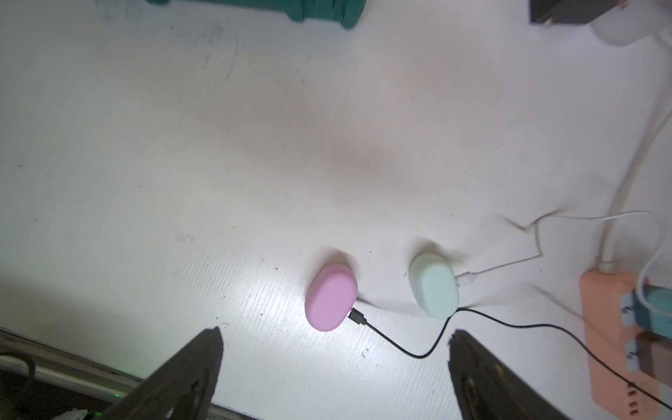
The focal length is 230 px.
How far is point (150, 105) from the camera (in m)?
0.209
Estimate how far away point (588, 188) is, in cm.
27.5
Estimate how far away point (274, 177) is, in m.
0.226
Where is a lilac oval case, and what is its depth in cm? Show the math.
Pixel: (332, 292)
Endpoints: (310, 285), (350, 309)
Size in pixels = √((350 - 310)² + (309 - 285)²) = 47 px
Physical size ≈ 4.4 cm
Distance from the camera = focal length × physical size / size in pixels = 230 × 4.4 / 47 = 21.5 cm
